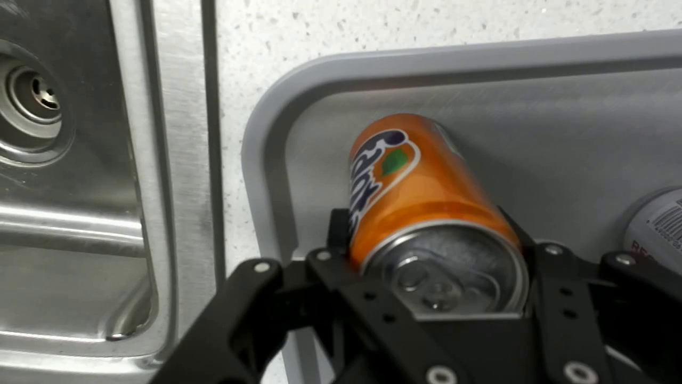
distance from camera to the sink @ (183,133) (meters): 0.207
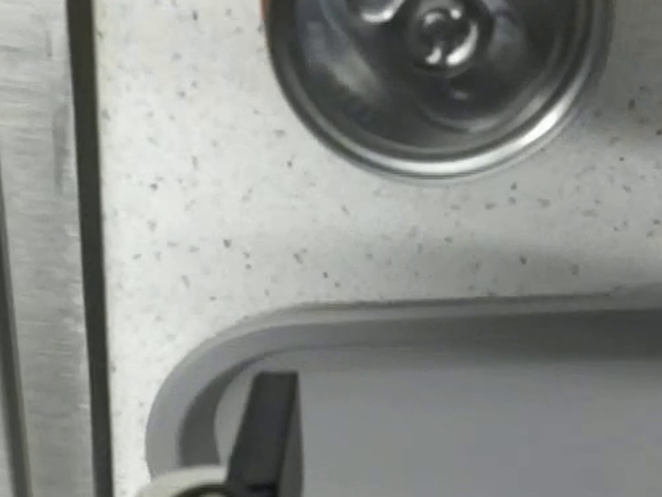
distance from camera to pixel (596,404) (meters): 0.312
